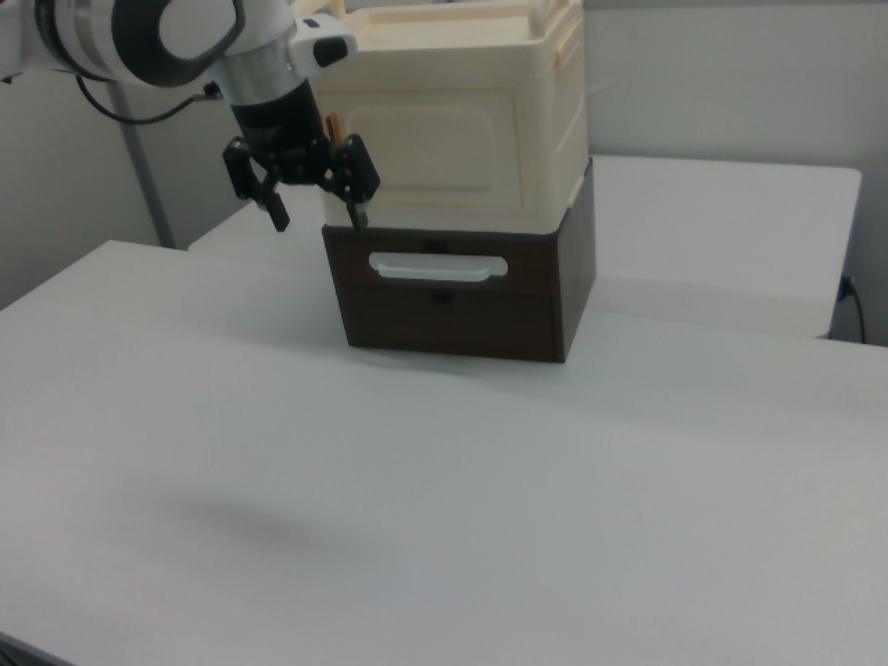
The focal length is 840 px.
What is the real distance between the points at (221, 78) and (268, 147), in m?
0.08
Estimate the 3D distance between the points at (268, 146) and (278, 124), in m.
0.03
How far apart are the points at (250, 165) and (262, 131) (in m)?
0.10
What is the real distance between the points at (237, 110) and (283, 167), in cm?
7.7
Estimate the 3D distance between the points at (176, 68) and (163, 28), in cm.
3.2
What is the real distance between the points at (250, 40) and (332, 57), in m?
0.08
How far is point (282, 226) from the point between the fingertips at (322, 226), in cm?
4.4
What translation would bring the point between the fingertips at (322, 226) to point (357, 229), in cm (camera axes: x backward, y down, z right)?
2.6, 0.6, 3.9
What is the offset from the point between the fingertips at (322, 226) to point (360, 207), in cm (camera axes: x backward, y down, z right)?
4.4, -1.4, 4.4
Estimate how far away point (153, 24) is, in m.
0.61
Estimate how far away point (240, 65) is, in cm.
71.2
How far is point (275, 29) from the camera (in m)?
0.71
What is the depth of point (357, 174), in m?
0.80
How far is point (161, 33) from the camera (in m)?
0.61
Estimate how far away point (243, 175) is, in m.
0.85
